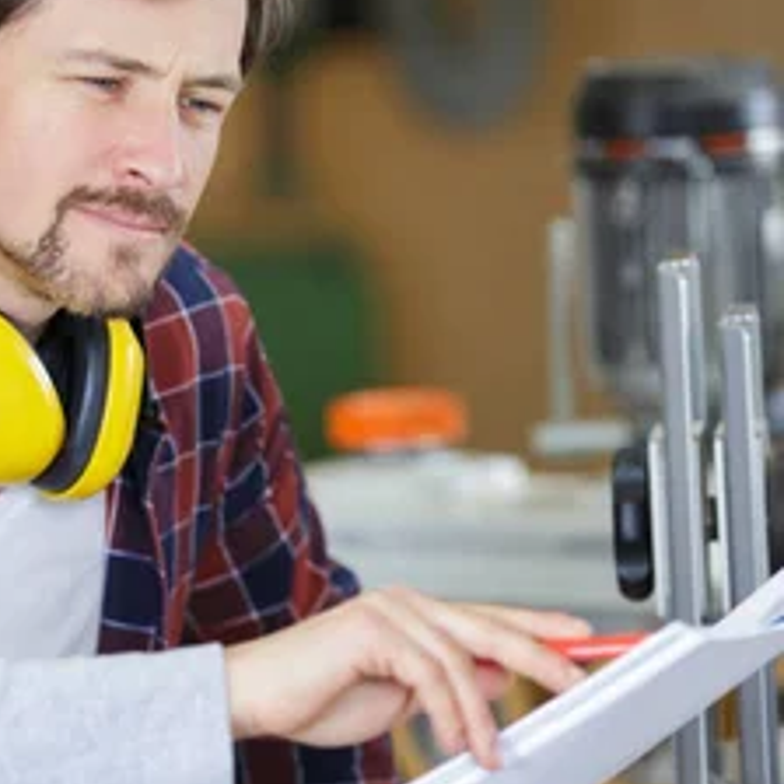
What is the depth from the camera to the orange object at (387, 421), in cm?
525.5
